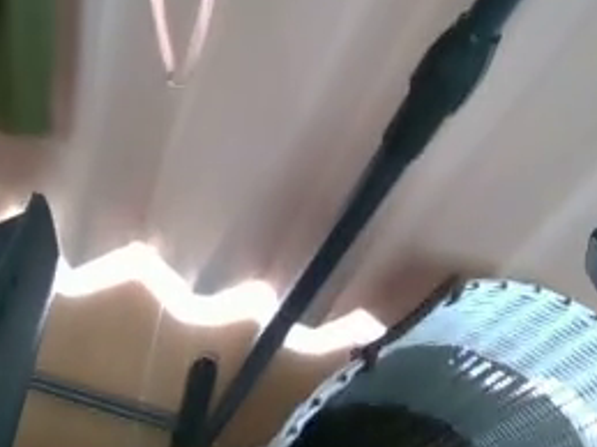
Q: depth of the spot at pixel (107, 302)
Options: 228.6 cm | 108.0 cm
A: 108.0 cm
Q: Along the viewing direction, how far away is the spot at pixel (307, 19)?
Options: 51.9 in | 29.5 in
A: 29.5 in
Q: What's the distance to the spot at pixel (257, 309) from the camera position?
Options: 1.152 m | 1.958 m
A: 1.152 m
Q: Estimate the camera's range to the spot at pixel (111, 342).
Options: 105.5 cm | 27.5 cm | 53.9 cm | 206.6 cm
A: 105.5 cm
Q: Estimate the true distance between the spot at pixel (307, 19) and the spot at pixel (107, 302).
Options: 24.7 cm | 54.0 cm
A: 54.0 cm
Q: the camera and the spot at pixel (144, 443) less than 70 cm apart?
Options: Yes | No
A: No
